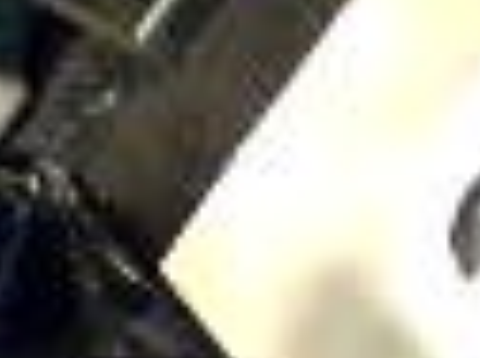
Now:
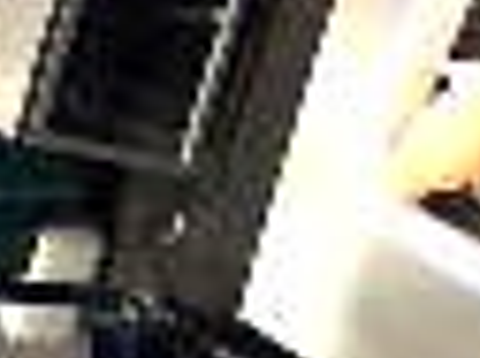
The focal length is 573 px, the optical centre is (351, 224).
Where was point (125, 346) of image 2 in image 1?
[16, 218]
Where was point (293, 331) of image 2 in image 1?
[219, 317]
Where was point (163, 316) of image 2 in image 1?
[65, 195]
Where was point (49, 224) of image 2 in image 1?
out of view
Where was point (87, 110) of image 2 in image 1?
out of view
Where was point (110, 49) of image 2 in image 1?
out of view
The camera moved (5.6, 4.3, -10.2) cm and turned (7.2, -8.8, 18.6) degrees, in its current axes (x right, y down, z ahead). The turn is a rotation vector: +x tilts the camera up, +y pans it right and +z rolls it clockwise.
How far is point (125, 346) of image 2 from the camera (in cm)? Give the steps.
Match in image 1: (16, 218)
Lens distortion: too large to triangulate
Depth ≈ 134.5 cm
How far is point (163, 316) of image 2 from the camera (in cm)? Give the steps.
Match in image 1: (65, 195)
Lens distortion: too large to triangulate
Depth ≈ 135.4 cm
